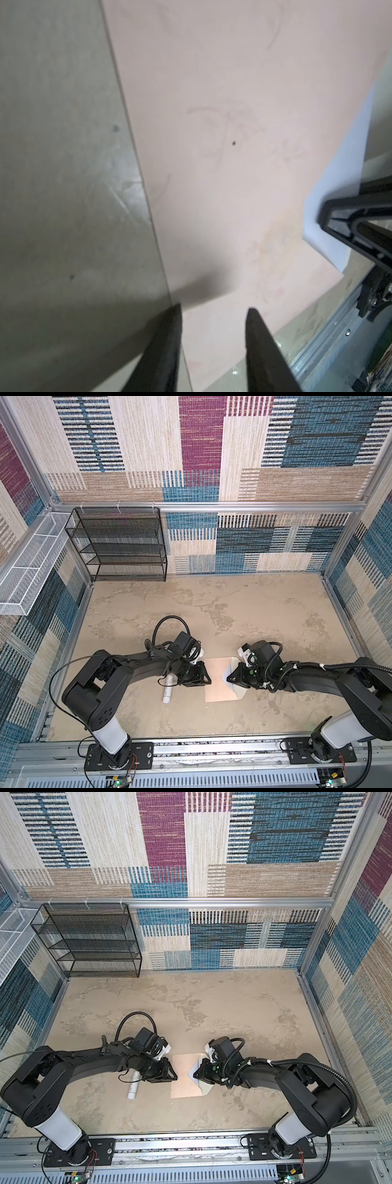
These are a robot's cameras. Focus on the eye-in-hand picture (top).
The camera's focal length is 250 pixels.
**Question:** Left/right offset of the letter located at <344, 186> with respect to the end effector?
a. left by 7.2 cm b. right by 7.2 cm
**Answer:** b

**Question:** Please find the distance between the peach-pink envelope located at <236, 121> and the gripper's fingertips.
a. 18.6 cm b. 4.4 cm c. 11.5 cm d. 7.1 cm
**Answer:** d

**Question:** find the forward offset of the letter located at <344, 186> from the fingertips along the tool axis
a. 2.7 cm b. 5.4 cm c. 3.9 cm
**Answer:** b

